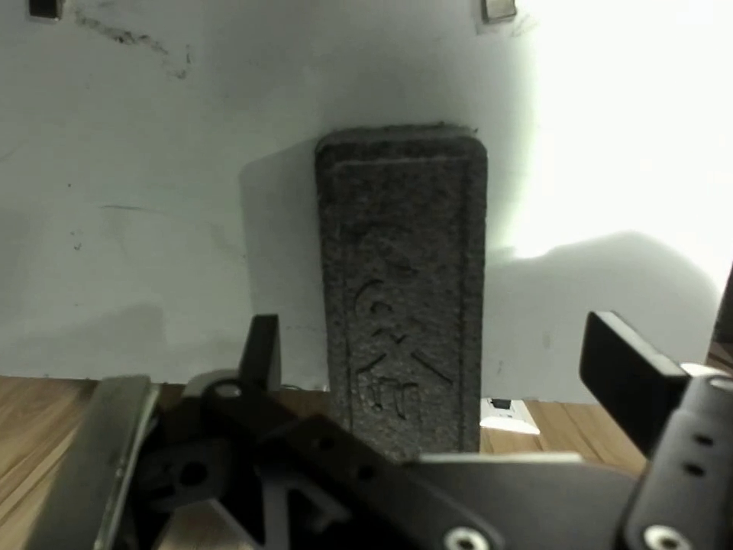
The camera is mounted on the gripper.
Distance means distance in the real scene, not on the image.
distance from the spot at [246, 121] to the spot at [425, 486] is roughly 138 millimetres
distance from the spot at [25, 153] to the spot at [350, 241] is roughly 123 millimetres
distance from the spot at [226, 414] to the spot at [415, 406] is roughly 79 millimetres
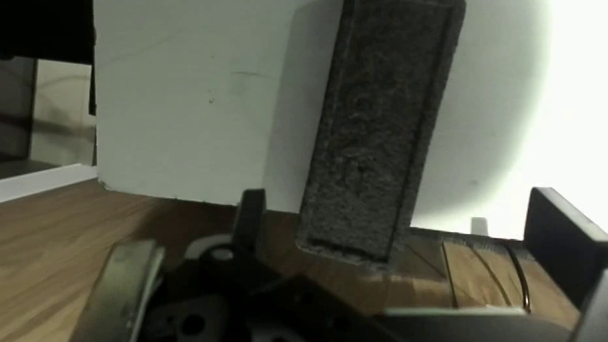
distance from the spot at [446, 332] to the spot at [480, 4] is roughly 164 millimetres
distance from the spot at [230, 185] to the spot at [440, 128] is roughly 109 millimetres
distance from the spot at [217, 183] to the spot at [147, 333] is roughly 161 millimetres
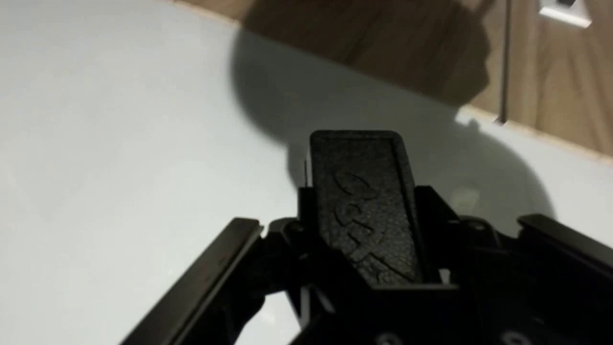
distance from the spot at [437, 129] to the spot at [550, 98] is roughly 175 millimetres
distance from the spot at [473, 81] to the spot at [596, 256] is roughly 352 millimetres
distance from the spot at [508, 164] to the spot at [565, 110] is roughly 139 millimetres
